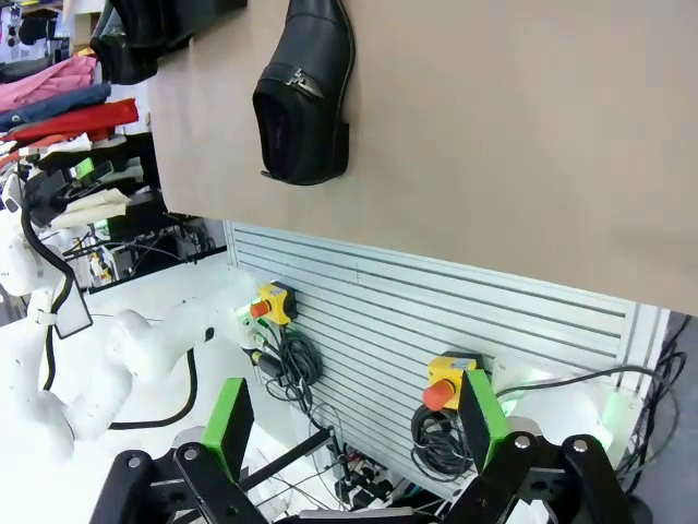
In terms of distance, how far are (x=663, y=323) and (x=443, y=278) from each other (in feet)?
1.114

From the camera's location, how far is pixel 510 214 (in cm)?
36.2

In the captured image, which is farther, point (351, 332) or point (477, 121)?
point (351, 332)

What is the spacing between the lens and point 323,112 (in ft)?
1.380

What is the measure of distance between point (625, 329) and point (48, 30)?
727.0cm

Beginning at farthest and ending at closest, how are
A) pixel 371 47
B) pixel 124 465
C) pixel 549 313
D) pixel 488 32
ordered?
pixel 549 313
pixel 371 47
pixel 488 32
pixel 124 465

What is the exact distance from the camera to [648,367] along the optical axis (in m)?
0.402

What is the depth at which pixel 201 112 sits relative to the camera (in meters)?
0.723

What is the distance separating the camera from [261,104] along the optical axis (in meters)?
0.430

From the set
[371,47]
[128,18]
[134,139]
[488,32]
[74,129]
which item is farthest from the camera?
[134,139]

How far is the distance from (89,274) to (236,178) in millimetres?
3023

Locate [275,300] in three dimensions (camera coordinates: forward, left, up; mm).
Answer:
(894, 169, -72)

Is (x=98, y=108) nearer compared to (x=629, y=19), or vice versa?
(x=629, y=19)

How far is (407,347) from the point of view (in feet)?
2.346

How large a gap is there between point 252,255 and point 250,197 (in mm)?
363

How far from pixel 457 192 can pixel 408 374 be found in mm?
440

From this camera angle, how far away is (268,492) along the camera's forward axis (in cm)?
117.4

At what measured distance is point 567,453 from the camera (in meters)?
0.091

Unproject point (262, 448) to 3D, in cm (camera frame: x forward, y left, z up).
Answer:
(120.1, 28.8, -59.0)

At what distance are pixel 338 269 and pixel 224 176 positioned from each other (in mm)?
290

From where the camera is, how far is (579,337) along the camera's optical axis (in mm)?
470

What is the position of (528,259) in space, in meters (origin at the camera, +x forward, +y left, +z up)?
(0.363, -0.176, 0.010)

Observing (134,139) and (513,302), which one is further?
(134,139)
